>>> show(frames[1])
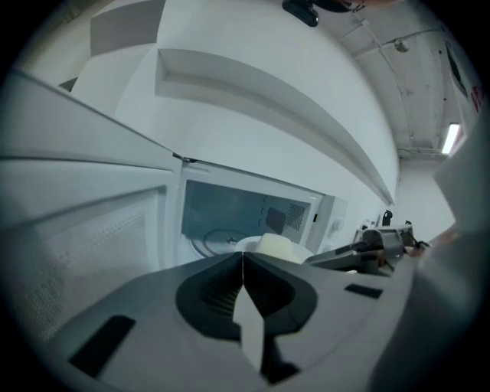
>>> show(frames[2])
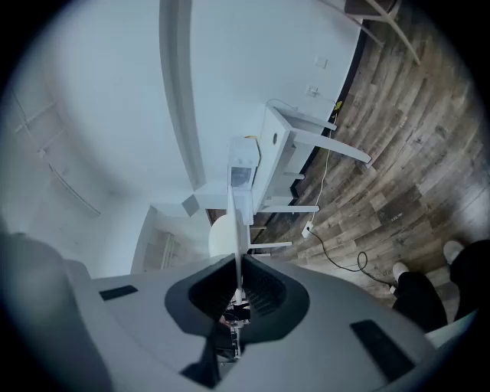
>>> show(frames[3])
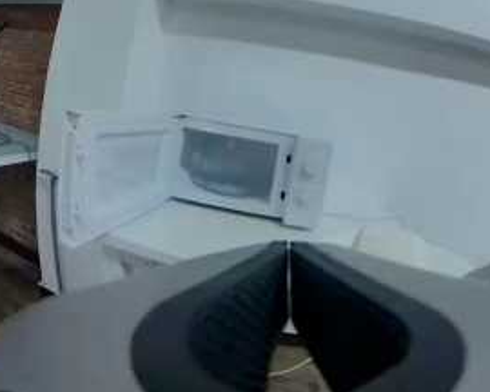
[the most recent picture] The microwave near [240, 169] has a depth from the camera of 79.3cm.
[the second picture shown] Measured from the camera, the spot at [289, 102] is 77.2cm away.
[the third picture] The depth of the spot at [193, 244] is 61.6cm.
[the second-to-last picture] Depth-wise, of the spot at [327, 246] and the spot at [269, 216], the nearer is the spot at [327, 246].
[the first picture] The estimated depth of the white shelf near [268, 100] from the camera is 49.5cm.
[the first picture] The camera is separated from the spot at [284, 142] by 56.5cm.
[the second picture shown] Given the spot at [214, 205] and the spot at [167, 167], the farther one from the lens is the spot at [214, 205].
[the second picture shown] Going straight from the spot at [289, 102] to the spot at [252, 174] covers 69.9cm.
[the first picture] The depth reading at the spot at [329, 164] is 70.9cm.
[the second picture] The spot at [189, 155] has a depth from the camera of 114.8cm.
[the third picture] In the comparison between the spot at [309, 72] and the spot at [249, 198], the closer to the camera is the spot at [249, 198].
